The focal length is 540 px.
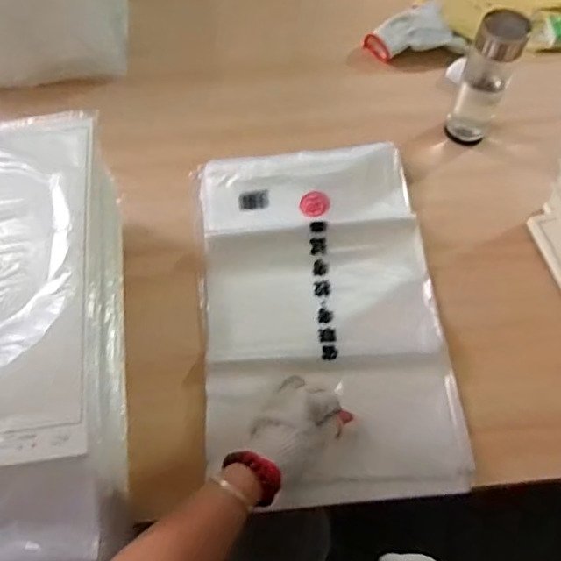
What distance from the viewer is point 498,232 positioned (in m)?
0.76

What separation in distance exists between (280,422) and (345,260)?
25.5 cm

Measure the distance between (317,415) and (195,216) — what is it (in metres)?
0.35

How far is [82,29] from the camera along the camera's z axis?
856 millimetres

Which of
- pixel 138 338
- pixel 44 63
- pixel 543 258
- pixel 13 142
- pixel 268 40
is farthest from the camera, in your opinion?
pixel 268 40

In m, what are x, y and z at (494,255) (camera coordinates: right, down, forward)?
(0.296, -0.035, 0.742)

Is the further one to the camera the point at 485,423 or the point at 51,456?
the point at 485,423

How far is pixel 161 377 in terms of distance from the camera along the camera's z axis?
65.7 cm

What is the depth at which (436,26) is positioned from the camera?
0.87m

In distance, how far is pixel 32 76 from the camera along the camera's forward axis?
0.89 meters

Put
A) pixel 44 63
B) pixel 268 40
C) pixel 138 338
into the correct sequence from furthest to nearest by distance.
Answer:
1. pixel 268 40
2. pixel 44 63
3. pixel 138 338

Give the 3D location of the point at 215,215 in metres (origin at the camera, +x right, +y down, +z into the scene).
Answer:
(-0.093, -0.093, 0.761)

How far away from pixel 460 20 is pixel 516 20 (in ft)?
0.87

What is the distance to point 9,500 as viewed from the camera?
0.43 metres

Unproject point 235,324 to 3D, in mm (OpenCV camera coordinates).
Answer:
(-58, 57, 689)

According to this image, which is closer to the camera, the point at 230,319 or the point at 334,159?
the point at 230,319

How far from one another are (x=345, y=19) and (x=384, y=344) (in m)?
0.65

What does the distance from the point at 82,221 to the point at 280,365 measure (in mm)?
274

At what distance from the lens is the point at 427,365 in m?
0.64

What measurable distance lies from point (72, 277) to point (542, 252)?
1.990 feet

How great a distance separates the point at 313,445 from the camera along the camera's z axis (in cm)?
55.2

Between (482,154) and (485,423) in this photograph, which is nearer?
(485,423)

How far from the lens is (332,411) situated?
576mm
